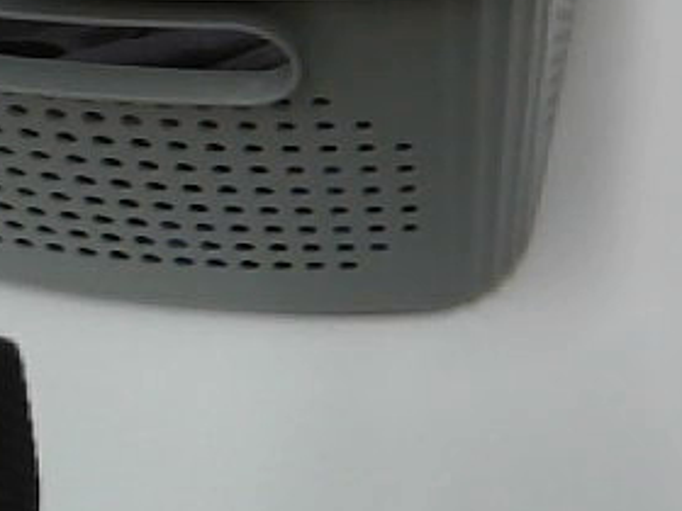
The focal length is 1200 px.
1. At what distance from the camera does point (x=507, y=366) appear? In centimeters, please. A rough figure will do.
Point (x=507, y=366) sits about 40 cm away.
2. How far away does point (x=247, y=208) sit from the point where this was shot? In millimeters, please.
357 mm from the camera.
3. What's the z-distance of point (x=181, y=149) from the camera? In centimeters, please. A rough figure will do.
Roughly 34 cm from the viewpoint.
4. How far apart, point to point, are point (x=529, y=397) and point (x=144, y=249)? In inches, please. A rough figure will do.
5 in or so.
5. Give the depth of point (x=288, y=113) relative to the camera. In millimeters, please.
The camera is 317 mm from point (x=288, y=113).
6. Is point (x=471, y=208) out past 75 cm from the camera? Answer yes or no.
no
